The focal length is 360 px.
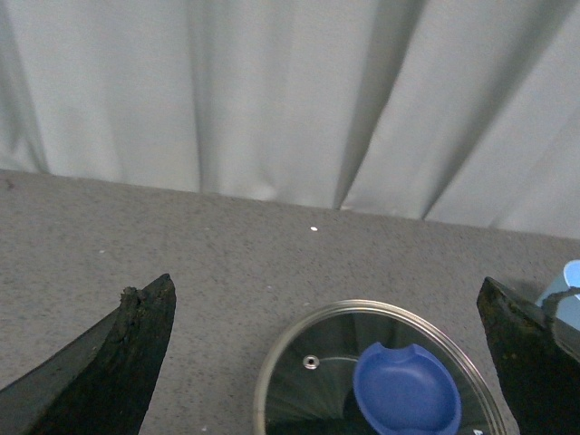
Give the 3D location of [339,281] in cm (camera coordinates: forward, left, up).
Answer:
(42.2, -5.8, -6.8)

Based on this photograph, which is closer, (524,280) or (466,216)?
(524,280)

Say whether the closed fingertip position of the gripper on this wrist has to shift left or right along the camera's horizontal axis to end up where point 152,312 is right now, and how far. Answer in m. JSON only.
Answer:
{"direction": "left", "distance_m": 0.042}

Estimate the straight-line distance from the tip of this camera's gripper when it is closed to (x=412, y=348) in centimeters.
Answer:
14.7

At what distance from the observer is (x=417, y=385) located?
20.8cm

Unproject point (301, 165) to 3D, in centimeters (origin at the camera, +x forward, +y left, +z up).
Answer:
(45.3, -1.5, 7.2)

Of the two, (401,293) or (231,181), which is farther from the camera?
(231,181)

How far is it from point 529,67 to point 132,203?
47.1cm

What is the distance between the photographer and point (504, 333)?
0.087m

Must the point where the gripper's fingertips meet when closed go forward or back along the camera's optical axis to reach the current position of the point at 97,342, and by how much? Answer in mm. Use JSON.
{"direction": "back", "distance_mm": 30}

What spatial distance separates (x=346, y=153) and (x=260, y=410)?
31.1 cm

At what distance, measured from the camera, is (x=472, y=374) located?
0.845 feet

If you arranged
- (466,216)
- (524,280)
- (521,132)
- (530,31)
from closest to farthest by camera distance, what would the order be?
(530,31)
(521,132)
(524,280)
(466,216)

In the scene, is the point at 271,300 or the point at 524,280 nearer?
the point at 271,300

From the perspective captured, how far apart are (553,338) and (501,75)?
39.9 cm

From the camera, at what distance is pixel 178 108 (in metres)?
0.404

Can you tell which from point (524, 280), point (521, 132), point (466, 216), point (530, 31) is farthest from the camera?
point (466, 216)

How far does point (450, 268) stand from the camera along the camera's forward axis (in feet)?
1.513

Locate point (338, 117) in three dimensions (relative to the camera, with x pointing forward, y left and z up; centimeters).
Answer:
(40.0, -5.4, 11.7)

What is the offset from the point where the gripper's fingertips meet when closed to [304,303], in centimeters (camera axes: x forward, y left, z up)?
(29.2, -0.6, -6.8)

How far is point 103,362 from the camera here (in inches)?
2.68

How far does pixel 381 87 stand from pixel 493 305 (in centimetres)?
34.6

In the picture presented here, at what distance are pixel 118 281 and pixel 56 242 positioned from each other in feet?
0.310

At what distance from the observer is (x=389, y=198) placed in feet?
1.618

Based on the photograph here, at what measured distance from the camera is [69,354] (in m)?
0.068

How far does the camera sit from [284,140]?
1.411ft

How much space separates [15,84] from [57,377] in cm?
47.8
